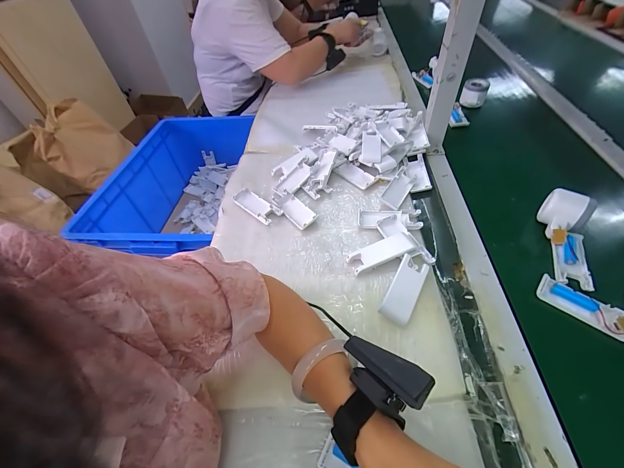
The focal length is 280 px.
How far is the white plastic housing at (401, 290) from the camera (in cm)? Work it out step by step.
Opposite edges: (418, 256), (391, 321)
True span: about 9.7 cm
Span in pixels = sqrt((418 - 391)^2 + (321 - 256)^2) = 70 px
Depth = focal length * true span / span in pixels = 280 * 9.7 / 70 = 38.8 cm
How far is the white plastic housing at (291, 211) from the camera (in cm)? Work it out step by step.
Opposite edges: (274, 196), (308, 226)
True span: about 8.3 cm
Span in pixels = sqrt((308 - 274)^2 + (226 - 196)^2) = 45 px
Depth = focal length * true span / span in pixels = 280 * 8.3 / 45 = 51.6 cm
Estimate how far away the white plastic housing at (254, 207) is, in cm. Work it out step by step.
Opposite edges: (233, 196), (271, 222)
True span: about 8.5 cm
Span in pixels = sqrt((271 - 233)^2 + (222 - 196)^2) = 46 px
Depth = focal length * true span / span in pixels = 280 * 8.5 / 46 = 51.7 cm
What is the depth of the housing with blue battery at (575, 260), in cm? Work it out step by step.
Opposite edges: (570, 232), (582, 290)
True span: about 8.8 cm
Span in pixels = sqrt((582 - 570)^2 + (290 - 232)^2) = 59 px
Depth = focal length * true span / span in pixels = 280 * 8.8 / 59 = 41.8 cm
